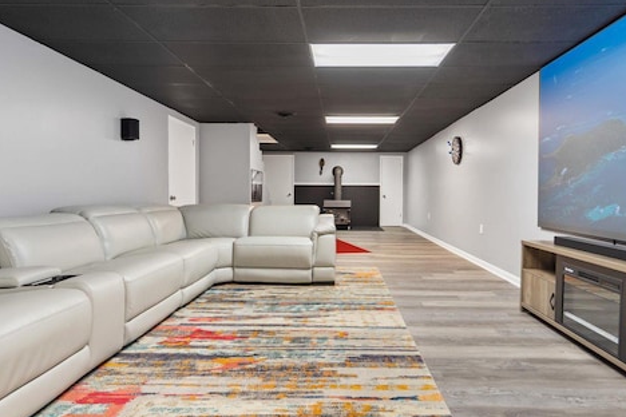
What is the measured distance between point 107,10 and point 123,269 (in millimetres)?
1781

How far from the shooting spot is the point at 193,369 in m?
2.36

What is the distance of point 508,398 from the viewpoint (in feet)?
6.40

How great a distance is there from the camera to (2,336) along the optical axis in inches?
62.6

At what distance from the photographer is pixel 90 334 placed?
7.19ft

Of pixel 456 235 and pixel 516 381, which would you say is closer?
pixel 516 381

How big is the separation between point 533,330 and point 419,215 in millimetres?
7227

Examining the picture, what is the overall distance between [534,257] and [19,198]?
4292mm

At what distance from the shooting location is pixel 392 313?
3340 millimetres

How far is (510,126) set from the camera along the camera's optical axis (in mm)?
4407

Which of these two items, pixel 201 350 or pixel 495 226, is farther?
pixel 495 226

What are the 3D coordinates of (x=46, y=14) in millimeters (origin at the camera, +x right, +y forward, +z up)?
(-1872, 2913, 1376)

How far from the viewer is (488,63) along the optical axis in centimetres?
362

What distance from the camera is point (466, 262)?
18.9ft

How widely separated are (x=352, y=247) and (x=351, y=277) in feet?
8.67

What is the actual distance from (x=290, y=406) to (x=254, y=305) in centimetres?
175

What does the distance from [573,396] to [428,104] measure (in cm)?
420

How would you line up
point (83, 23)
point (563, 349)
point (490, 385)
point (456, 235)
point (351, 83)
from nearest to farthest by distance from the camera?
1. point (490, 385)
2. point (563, 349)
3. point (83, 23)
4. point (351, 83)
5. point (456, 235)

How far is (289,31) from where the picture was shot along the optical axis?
9.96 feet

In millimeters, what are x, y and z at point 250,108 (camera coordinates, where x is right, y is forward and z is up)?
(-921, 6037, 1507)

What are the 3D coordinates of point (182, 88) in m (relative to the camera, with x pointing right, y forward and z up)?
(-1.59, 4.98, 1.48)

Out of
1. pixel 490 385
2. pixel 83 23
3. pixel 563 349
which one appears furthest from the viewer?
pixel 83 23

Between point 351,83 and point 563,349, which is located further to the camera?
point 351,83
